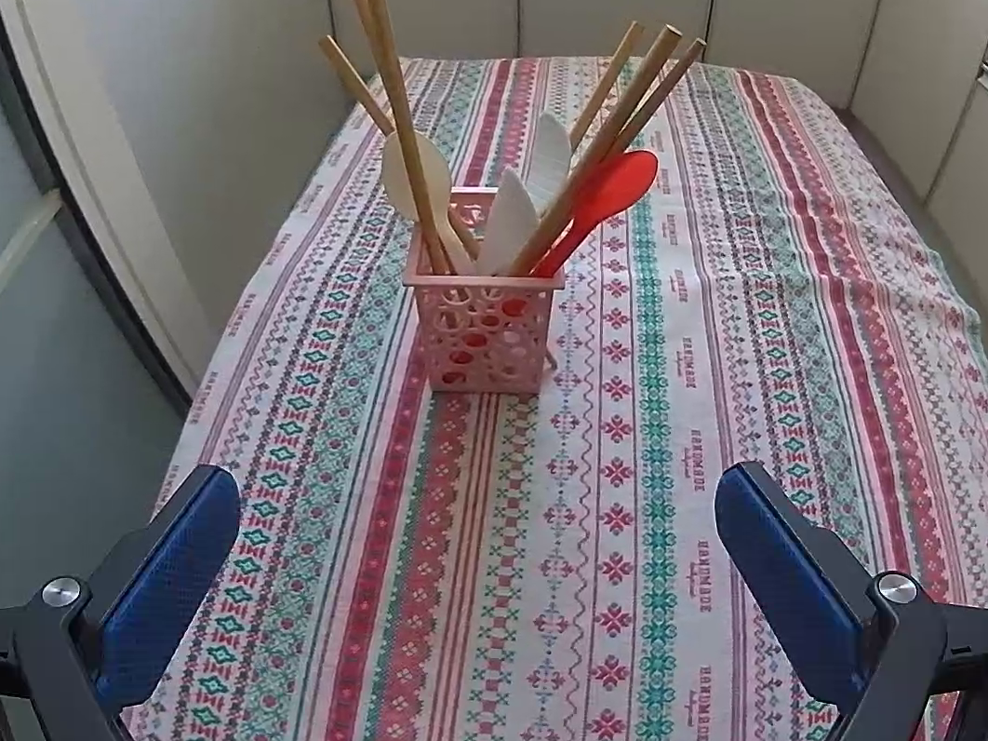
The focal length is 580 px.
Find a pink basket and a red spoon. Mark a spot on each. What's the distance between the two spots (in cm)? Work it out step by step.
Pink basket: pixel (484, 327), depth ≈ 30.3 cm
Red spoon: pixel (628, 176), depth ≈ 23.6 cm
Gap in the image plane ≈ 9.1 cm
Depth gap = 30.3 − 23.6 = 6.7 cm
Straight-line distance = √(gap in the image plane² + depth gap²) = √(9.1² + 6.7²) = 11.3 cm
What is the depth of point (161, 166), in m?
0.600
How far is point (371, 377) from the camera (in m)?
0.357
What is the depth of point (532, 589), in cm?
26.8
